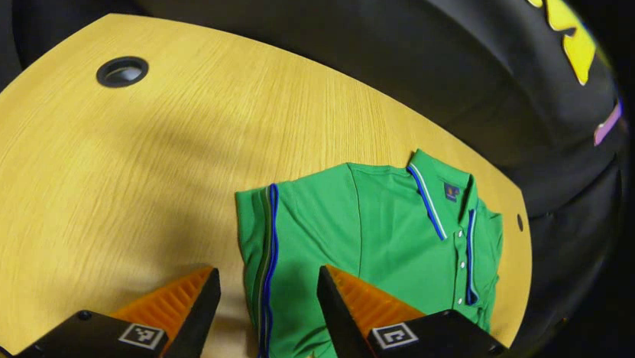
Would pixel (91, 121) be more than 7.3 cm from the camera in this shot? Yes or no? yes
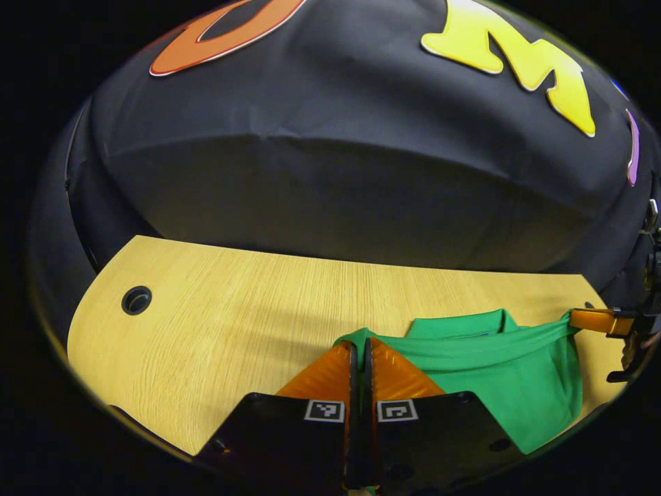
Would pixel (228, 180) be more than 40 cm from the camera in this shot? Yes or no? no
